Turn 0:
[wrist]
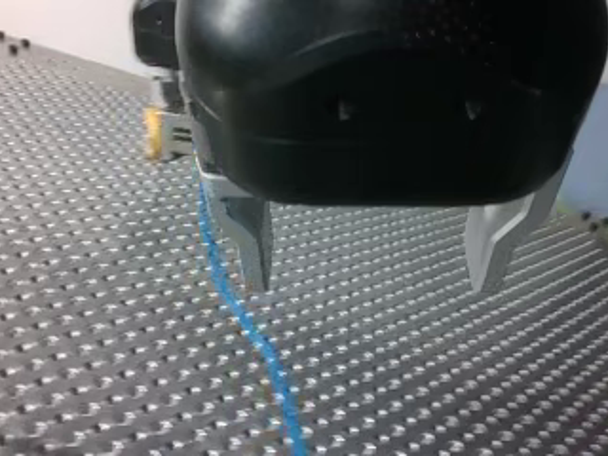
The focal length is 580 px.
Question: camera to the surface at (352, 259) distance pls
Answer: 52.4 cm

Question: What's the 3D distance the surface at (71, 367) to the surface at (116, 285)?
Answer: 8.0 cm

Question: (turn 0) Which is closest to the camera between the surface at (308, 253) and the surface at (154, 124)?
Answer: the surface at (154, 124)

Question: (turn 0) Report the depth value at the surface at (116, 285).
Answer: 41.2 cm

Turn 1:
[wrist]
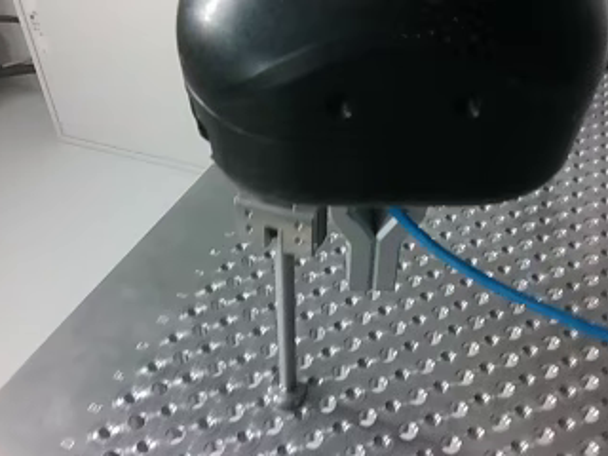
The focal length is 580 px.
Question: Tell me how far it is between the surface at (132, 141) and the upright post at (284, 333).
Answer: 152.9 cm

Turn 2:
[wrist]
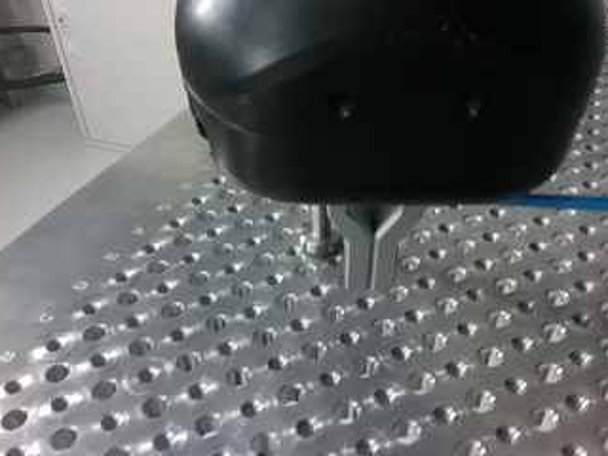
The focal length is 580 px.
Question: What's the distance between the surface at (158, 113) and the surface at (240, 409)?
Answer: 152.0 cm

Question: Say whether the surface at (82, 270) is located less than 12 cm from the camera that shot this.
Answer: nope

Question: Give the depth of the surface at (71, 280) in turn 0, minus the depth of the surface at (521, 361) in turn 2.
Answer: 20.1 cm

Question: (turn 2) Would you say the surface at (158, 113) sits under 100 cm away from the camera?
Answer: nope

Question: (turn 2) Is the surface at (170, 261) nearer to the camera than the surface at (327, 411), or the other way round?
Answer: the surface at (327, 411)

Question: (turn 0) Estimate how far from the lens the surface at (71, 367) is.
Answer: 34.4 cm

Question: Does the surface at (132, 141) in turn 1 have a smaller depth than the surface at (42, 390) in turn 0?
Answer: nope

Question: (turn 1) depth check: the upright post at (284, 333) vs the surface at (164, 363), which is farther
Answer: the surface at (164, 363)

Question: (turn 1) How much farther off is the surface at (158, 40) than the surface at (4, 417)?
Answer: 114.3 cm

